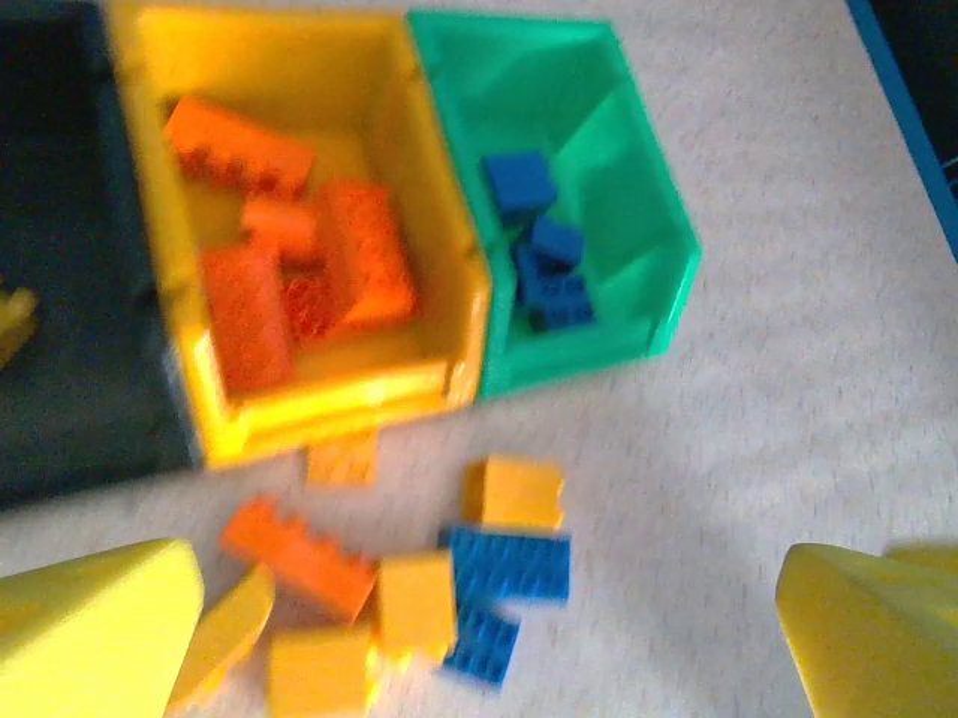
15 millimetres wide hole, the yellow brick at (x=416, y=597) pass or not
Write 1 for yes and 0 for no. 0
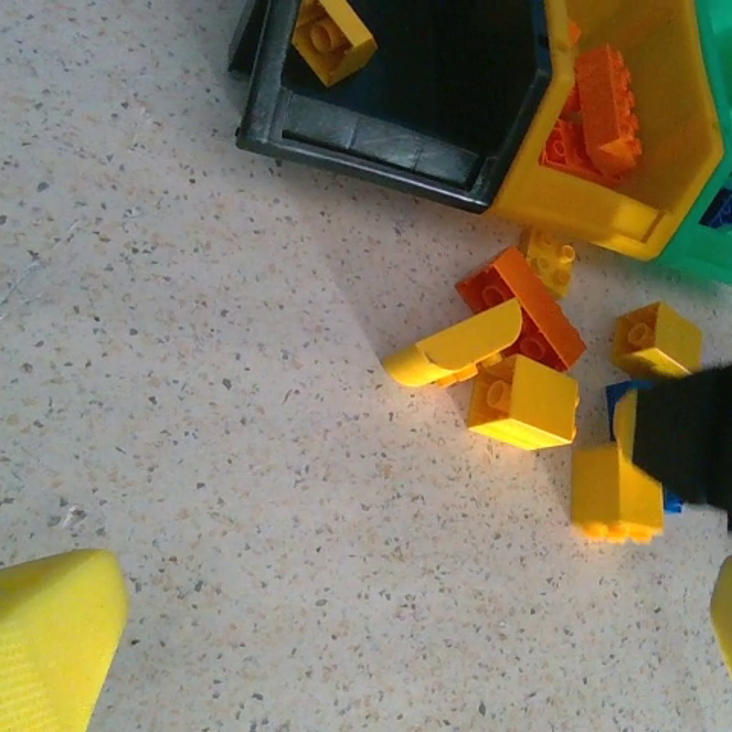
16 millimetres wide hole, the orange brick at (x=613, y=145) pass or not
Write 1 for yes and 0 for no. 0
